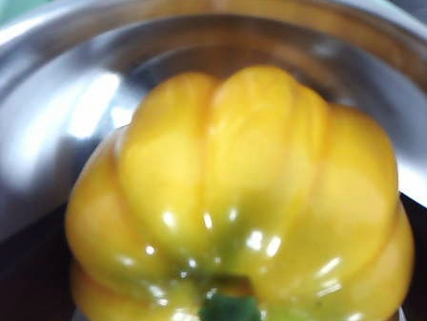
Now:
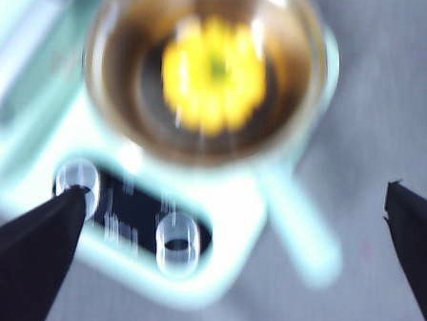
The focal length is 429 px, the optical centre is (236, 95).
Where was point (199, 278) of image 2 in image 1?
out of view
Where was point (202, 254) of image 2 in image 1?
out of view
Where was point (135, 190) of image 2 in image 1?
out of view
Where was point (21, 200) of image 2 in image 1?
out of view
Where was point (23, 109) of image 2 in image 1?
out of view
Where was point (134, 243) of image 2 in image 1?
out of view
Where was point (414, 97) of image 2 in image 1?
out of view
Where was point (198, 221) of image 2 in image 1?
out of view
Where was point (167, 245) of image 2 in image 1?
out of view
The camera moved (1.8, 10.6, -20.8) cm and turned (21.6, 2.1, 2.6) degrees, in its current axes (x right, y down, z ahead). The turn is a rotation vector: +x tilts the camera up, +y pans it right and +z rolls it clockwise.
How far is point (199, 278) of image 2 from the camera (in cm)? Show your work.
In image 1: out of view, so can't triangulate
Depth by eye: about 33.0 cm
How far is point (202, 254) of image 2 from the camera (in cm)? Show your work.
In image 1: out of view, so can't triangulate
Depth by eye: about 33.1 cm
